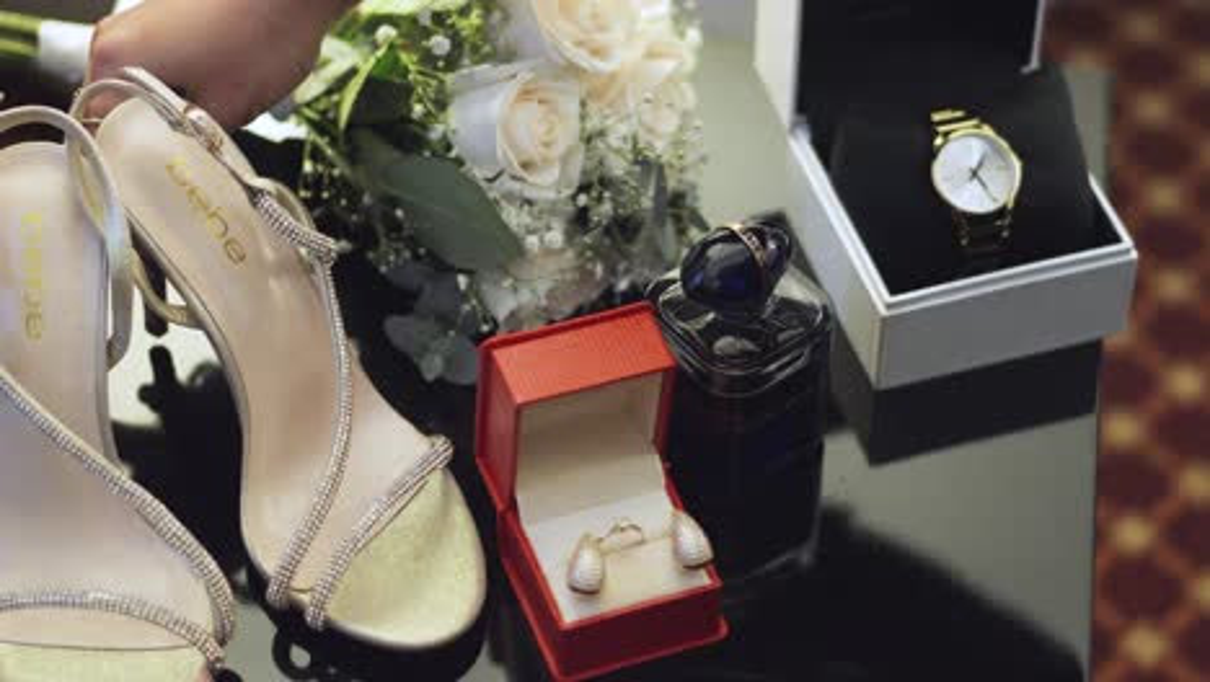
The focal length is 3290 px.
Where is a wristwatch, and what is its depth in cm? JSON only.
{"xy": [976, 184], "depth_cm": 107.4}
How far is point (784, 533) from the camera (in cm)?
104.4
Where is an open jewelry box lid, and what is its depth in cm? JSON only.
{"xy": [562, 378], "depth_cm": 97.7}
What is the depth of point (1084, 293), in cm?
106.7
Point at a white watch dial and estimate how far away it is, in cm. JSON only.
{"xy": [976, 174], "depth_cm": 107.6}
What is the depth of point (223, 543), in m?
1.027
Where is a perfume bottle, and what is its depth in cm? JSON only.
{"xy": [748, 393], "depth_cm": 102.9}
